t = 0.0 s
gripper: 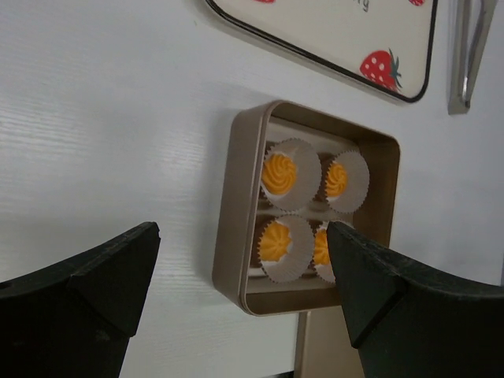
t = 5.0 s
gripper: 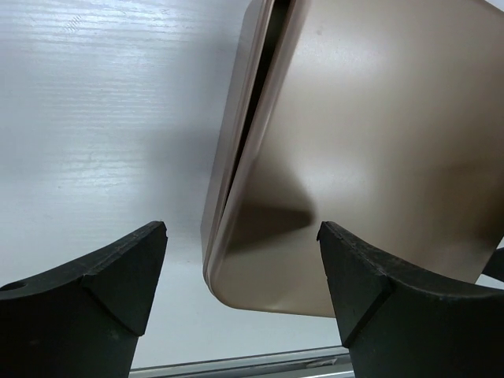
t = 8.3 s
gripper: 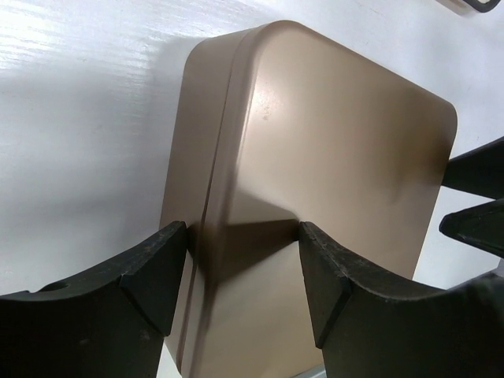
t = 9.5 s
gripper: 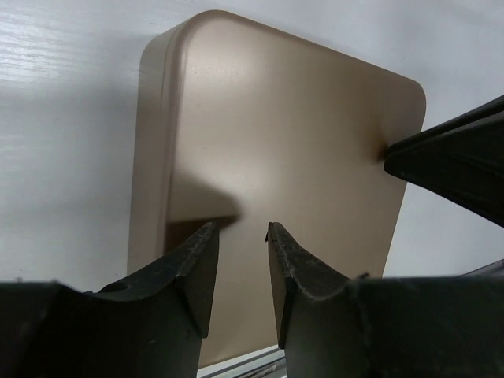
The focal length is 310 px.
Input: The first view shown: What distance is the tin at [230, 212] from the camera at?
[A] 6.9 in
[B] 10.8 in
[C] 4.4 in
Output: [B]
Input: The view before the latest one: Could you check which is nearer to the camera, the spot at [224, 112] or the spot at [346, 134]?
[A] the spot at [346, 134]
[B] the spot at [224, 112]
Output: [B]
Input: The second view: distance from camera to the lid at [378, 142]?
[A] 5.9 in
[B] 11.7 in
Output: [A]
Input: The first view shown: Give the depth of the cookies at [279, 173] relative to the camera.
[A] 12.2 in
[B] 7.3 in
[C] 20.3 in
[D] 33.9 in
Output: [A]
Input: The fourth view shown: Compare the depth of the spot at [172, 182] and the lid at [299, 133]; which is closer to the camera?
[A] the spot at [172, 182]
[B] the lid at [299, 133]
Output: [A]
